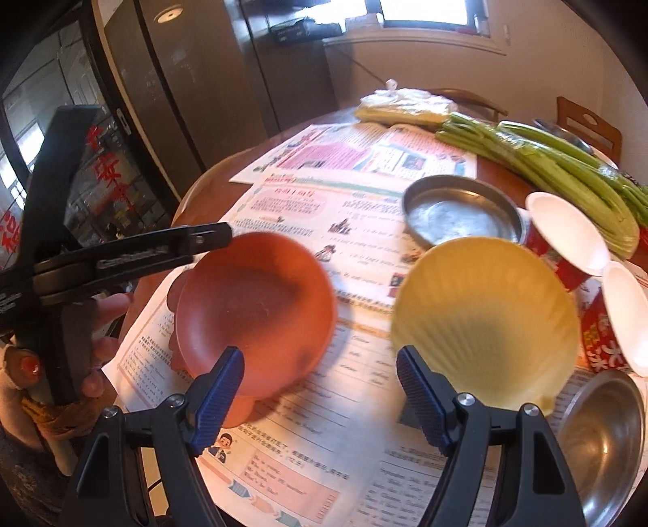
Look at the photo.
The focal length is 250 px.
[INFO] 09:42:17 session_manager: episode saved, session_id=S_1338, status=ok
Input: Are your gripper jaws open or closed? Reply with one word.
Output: Open
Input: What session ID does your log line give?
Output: S_1338
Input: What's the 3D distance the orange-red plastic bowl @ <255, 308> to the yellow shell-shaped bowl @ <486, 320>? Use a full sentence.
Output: The direct distance between the orange-red plastic bowl @ <255, 308> and the yellow shell-shaped bowl @ <486, 320> works out to 18.6 centimetres.
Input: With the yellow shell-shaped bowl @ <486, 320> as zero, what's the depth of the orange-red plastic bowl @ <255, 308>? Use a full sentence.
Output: The distance from the camera to the orange-red plastic bowl @ <255, 308> minus the distance to the yellow shell-shaped bowl @ <486, 320> comes out to 4.9 centimetres.
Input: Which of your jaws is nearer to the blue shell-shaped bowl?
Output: The shell-shaped bowl is yellow, not blue, and your right jaw is nearer to it.
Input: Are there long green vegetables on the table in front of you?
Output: Yes, there are.
